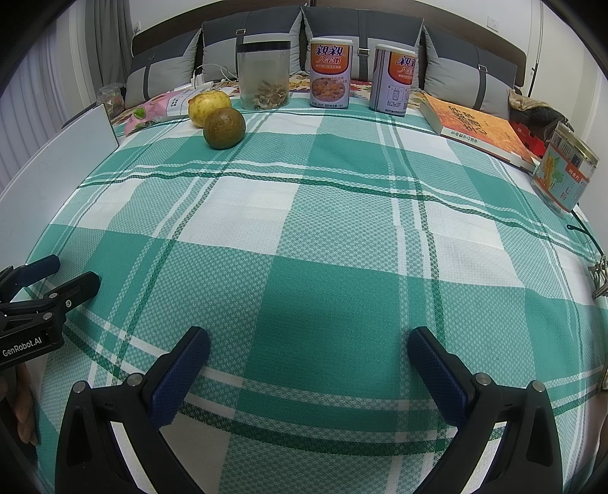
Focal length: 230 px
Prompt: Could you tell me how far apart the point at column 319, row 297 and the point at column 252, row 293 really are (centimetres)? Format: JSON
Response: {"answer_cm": 3.7}

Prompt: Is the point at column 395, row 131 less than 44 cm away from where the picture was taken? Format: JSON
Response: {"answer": true}

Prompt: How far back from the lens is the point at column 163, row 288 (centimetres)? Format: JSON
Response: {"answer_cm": 12.6}

